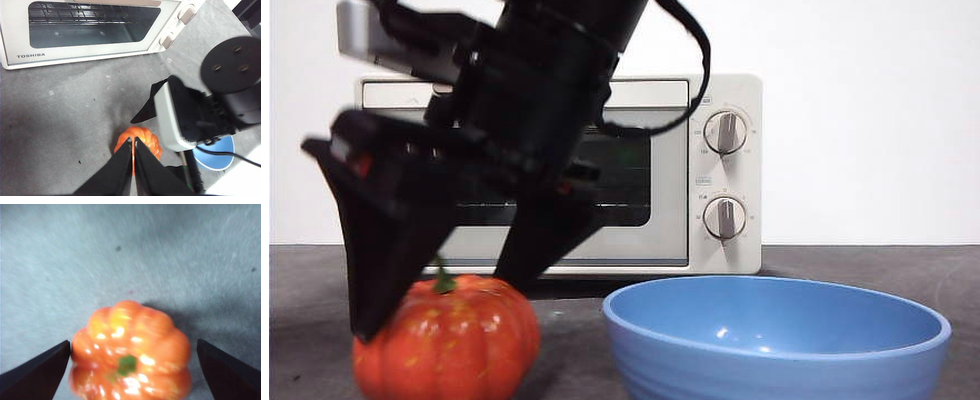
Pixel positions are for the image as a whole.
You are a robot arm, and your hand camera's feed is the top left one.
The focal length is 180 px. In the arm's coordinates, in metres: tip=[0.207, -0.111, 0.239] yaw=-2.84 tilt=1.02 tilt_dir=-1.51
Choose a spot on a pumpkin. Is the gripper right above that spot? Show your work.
Pumpkin: at (145, 138)
Where the gripper would land: (84, 193)
Error right in the image ≈ 0.082 m
Error up in the image ≈ 0.080 m
Image right, in the arm's axes = (cos(yaw), sin(yaw)) = (cos(-2.84), sin(-2.84)) = (-0.955, -0.297)
Image up, in the arm's axes = (-sin(yaw), cos(yaw)) = (0.297, -0.955)
Move = error right × image right + error up × image up = 0.082 × (-0.955, -0.297) + 0.080 × (0.297, -0.955) = (-0.055, -0.101) m
Target = tip + move = (0.207, -0.111) + (-0.055, -0.101) = (0.152, -0.212) m
Distance to move = √((-0.055)² + (-0.101)²) = 0.115 m
Lined up (within 0.02 m)? 0.115 ≥ 0.02, so no
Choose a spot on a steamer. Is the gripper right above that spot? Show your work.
Steamer: at (81, 52)
Where the gripper would land: (84, 193)
Error right in the image ≈ -0.050 m
Error up in the image ≈ 0.232 m
Image right, in the arm's axes = (cos(yaw), sin(yaw)) = (cos(-2.84), sin(-2.84)) = (-0.955, -0.297)
Image up, in the arm's axes = (-sin(yaw), cos(yaw)) = (0.297, -0.955)
Move = error right × image right + error up × image up = -0.050 × (-0.955, -0.297) + 0.232 × (0.297, -0.955) = (0.117, -0.207) m
Target = tip + move = (0.207, -0.111) + (0.117, -0.207) = (0.324, -0.318) m
Distance to move = √(0.117² + (-0.207)²) = 0.238 m
Lined up (within 0.02 m)? 0.238 ≥ 0.02, so no
